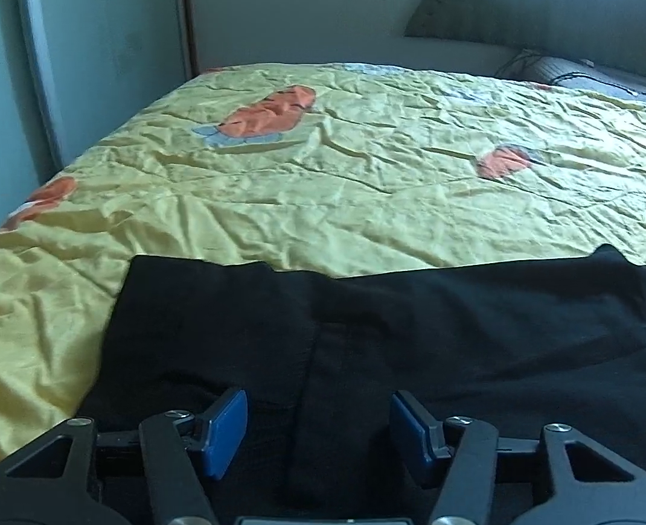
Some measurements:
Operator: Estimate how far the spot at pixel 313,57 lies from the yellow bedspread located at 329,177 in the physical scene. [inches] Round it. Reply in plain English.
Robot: Taking depth into account, the yellow bedspread located at 329,177 and the spot at pixel 313,57 are 48 inches apart.
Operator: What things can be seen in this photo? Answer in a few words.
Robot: Bed, patterned bedspread, dark cloth, pillows, gripper, wall
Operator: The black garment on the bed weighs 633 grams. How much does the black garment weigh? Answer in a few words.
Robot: 633 grams
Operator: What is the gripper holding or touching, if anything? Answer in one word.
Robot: Nothing
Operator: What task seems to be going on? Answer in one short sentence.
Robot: The gripper seems to be about to fold or move a garment on a bed.
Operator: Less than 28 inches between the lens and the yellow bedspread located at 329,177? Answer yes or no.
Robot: Yes
